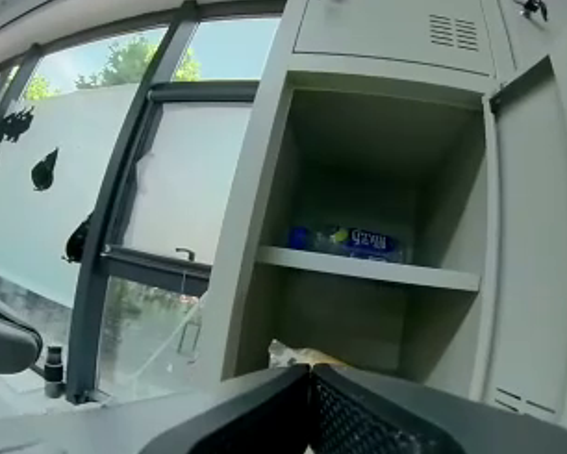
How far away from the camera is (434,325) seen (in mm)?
397

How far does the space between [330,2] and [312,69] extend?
132mm

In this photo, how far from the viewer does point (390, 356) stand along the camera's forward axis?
58.2cm

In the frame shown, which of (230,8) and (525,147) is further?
(230,8)

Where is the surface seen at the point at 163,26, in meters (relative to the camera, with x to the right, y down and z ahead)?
(-0.763, -1.227, 1.484)

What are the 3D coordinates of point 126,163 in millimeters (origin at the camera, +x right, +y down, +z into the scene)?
(-722, -288, 1212)

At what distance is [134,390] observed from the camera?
1.083 meters

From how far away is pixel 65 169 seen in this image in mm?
1380

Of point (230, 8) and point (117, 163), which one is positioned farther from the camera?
point (230, 8)

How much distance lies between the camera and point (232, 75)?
1.268 metres

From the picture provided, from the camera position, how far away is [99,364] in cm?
112.2

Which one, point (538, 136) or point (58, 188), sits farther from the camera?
point (58, 188)

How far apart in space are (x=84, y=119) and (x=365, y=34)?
174.9 cm

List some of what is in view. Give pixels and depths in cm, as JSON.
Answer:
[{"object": "blue package", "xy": [365, 247], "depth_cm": 44.7}]

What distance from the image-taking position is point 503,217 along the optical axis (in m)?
0.229

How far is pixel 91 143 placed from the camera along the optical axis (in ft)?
4.502

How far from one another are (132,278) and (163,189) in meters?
0.396

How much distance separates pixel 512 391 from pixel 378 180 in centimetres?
53.8
